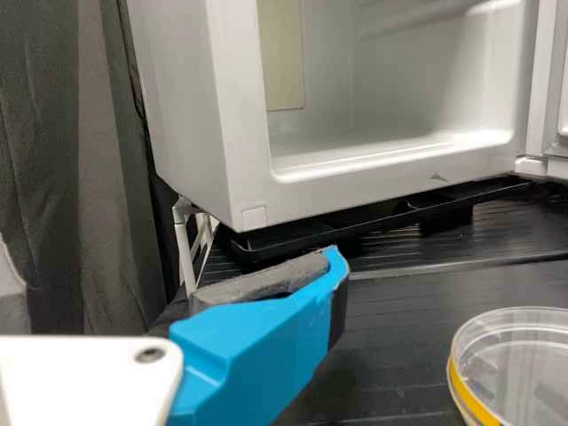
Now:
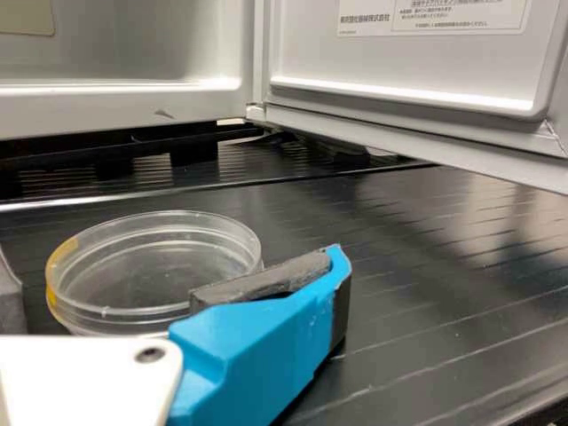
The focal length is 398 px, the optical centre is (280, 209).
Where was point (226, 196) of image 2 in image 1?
[543, 273]
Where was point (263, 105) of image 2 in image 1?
[542, 157]
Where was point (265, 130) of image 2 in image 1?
[537, 183]
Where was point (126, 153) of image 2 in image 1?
[407, 220]
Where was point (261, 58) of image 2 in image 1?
[544, 106]
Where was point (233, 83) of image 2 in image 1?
[504, 136]
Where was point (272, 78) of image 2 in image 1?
[564, 129]
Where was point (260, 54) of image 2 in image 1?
[543, 102]
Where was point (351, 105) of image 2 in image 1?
out of view
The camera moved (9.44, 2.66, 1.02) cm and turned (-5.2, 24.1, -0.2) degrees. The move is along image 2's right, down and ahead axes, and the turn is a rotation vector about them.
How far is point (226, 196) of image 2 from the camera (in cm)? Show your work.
In image 1: (543, 273)
Lens distortion: small
Corrected for the turn = (543, 273) rotated by (5.2, -24.1, 0.2) degrees = (344, 229)
Parallax in x = 344 − 226 = 118 px
Pixels from centre = 344 − 280 = 64 px
Depth = (focal length × move right − pixels from centre × move ahead) ÷ parallax = (398 × 9.44 − 64 × 1.02) ÷ 118 = (3757.12 − 65.28) ÷ 118 = 3691.84 ÷ 118 = 31.3 cm
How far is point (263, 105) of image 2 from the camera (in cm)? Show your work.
In image 1: (542, 157)
Lens distortion: small
Corrected for the turn = (542, 157) rotated by (5.2, -24.1, 0.2) degrees = (347, 131)
Parallax in x = 347 − 263 = 84 px
Pixels from centre = 347 − 280 = 67 px
Depth = (focal length × move right − pixels from centre × move ahead) ÷ parallax = (398 × 9.44 − 67 × 1.02) ÷ 84 = (3757.12 − 68.34) ÷ 84 = 3688.78 ÷ 84 = 43.9 cm
